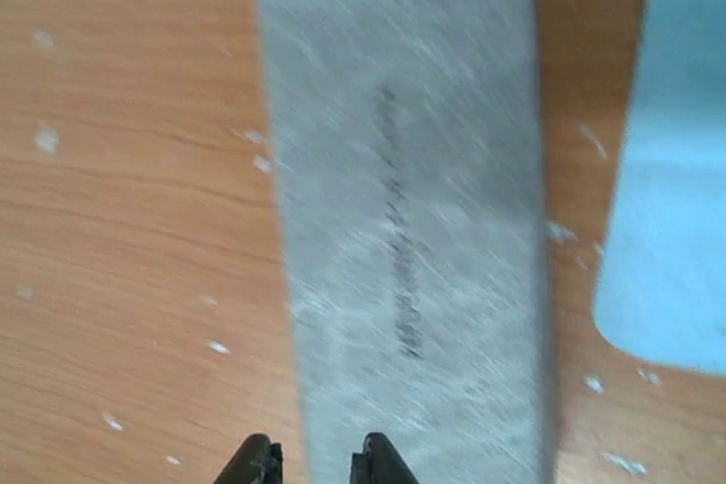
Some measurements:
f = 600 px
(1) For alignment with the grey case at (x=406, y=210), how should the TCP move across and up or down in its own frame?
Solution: 0.8 in to the right / 0.7 in up.
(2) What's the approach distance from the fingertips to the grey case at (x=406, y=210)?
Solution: Around 2.4 in.
